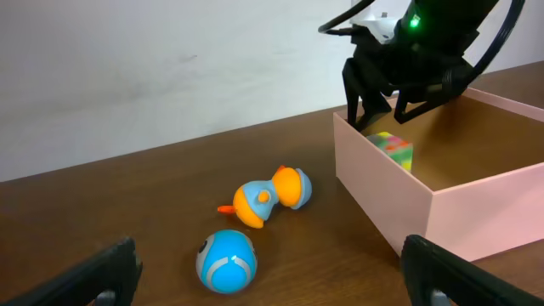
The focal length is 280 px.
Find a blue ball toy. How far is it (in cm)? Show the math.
Position in the image: (225, 257)
Opposite edges: (196, 261), (256, 261)
Apparent span = 256 − 196 = 60 px
Real span ≈ 5.6 cm
Depth = focal length × real span ÷ apparent span = 280 × 5.6 ÷ 60 = 26.1 cm
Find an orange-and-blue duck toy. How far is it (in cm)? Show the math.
Position in the image: (286, 190)
Opposite edges: (236, 214), (307, 177)
Apparent span = √((307 − 236)² + (214 − 177)²) = 80 px
Real span ≈ 10.0 cm
Depth = focal length × real span ÷ apparent span = 280 × 10.0 ÷ 80 = 35.0 cm
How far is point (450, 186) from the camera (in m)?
0.35
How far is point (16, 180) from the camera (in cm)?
58.2
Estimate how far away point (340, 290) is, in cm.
26.1
